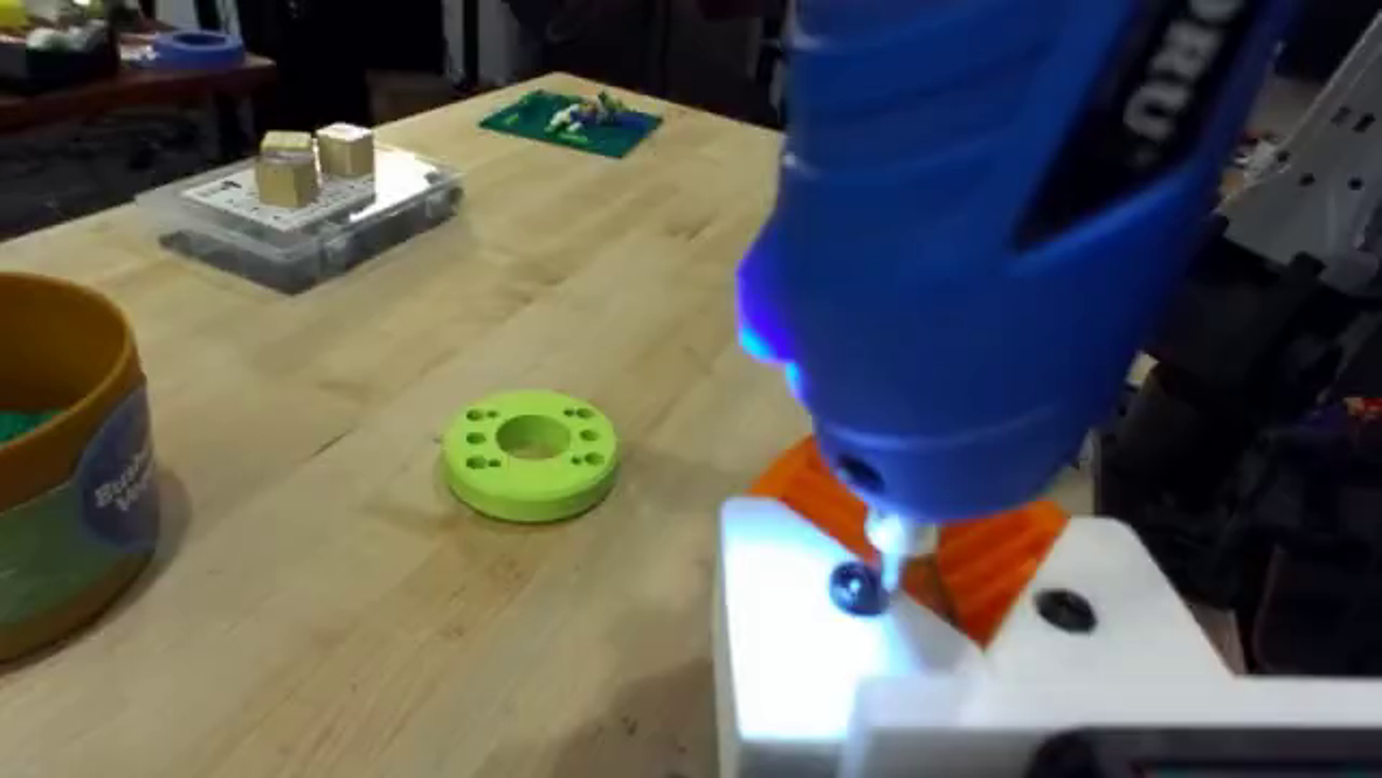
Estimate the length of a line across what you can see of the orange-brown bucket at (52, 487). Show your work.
Actual size ≈ 13.5 cm
Edges: (80, 286), (80, 627)
Size in pixels = 627 − 286 = 341 px
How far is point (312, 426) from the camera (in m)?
0.417
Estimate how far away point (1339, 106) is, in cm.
32.9
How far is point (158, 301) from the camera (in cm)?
49.2
